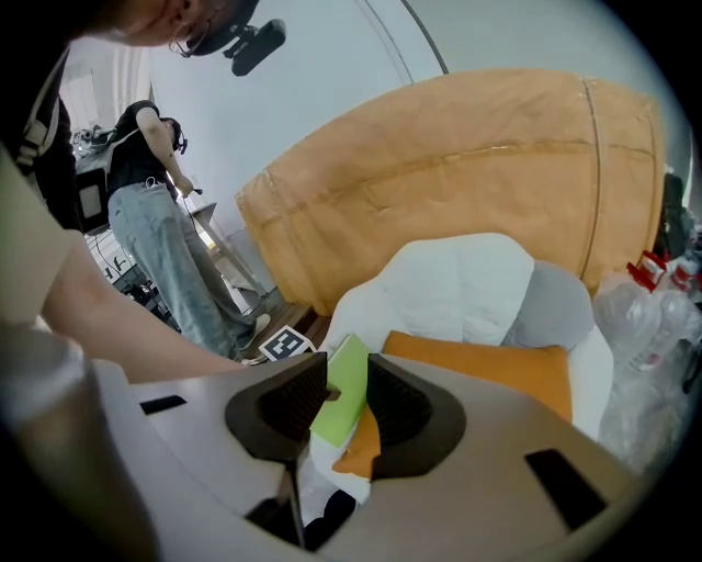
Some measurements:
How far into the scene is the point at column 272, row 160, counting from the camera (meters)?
Approx. 0.64 m.
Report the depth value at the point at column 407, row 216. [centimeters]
Approx. 52 cm.
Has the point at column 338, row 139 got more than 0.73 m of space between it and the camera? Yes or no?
No.
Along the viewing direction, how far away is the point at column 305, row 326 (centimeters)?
Approx. 98 cm.
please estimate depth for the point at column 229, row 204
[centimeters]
Approx. 95 cm.
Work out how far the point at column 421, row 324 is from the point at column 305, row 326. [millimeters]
Approx. 732 mm.
